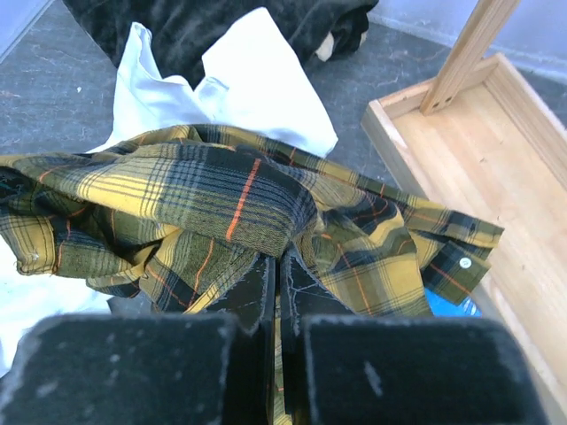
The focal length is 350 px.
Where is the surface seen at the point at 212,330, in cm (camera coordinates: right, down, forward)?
(-0.7, 1.1, 3.3)

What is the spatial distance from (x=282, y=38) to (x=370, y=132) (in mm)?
196

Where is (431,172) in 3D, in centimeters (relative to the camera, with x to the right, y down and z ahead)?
(21.9, -6.1, 50.9)

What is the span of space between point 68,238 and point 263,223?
0.17 metres

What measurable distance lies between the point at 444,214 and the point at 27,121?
0.62m

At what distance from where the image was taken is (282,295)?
92 mm

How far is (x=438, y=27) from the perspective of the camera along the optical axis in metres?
0.58

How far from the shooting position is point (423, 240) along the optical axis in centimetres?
42.6

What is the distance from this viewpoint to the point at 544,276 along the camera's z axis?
0.46m

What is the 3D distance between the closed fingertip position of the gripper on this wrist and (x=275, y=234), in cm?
1.7

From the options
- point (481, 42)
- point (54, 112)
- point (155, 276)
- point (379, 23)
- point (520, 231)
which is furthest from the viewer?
point (379, 23)

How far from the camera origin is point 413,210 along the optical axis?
440mm

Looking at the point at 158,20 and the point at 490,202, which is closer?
the point at 158,20

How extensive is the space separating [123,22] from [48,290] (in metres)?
0.35

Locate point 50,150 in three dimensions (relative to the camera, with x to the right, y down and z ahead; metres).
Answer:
(-0.353, -0.095, 0.517)

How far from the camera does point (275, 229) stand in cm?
13.6

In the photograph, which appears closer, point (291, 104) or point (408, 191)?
point (291, 104)

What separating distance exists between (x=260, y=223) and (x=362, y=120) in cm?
44.0

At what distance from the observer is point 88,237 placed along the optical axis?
0.797 ft

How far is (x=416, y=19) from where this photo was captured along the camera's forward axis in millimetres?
586

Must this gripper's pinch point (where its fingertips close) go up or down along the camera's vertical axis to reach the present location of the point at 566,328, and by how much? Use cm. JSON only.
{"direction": "down", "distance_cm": 13.1}

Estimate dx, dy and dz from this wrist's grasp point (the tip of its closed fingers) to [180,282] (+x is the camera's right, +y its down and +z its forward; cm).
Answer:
(-6.1, 2.5, 6.0)

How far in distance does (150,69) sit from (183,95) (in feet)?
0.18

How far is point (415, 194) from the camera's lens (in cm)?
47.2

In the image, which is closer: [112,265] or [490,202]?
[112,265]

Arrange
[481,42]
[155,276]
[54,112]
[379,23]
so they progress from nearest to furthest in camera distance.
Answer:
[155,276]
[481,42]
[54,112]
[379,23]

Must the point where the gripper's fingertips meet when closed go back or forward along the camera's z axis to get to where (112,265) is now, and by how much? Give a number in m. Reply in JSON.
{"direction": "forward", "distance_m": 0.093}
